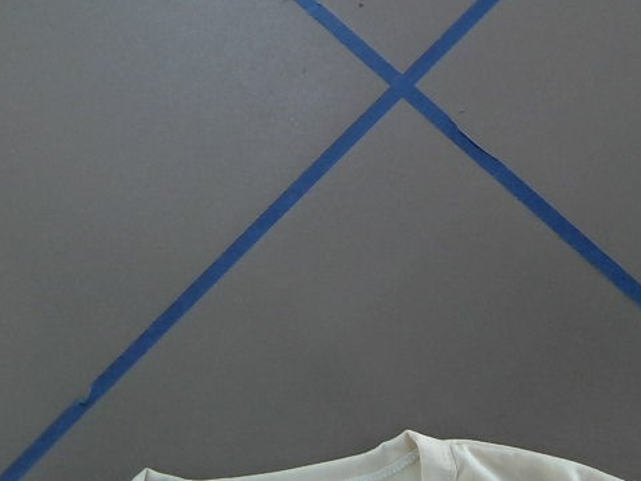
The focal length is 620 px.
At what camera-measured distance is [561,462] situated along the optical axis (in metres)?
0.316

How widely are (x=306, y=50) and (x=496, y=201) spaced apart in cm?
15.1

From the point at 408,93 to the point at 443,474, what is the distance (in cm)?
21.9

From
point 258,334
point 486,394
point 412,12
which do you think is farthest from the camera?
point 412,12

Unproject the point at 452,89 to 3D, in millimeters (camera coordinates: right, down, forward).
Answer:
(79, -91, 368)

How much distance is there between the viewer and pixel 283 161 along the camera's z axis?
0.377 m

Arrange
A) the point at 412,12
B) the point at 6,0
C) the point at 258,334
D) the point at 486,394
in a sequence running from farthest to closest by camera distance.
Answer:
1. the point at 6,0
2. the point at 412,12
3. the point at 258,334
4. the point at 486,394

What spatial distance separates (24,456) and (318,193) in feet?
0.749

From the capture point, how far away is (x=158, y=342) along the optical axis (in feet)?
1.203

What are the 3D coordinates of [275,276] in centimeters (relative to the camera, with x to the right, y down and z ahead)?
(-2.6, 2.1, 36.3)

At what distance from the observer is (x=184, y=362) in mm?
362

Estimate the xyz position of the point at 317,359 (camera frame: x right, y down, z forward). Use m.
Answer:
(-0.002, 0.067, 0.349)

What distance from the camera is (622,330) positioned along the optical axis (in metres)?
0.324

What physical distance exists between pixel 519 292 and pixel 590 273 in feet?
0.131

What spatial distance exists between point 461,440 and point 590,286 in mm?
109

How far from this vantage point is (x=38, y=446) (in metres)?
0.366

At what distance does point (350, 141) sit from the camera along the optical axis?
1.222ft

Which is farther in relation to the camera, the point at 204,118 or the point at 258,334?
the point at 204,118

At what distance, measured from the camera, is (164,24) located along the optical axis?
41.1 cm

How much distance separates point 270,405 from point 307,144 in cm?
15.5

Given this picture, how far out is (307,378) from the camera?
1.143ft

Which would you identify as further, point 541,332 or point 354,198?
point 354,198

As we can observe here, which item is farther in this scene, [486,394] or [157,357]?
[157,357]
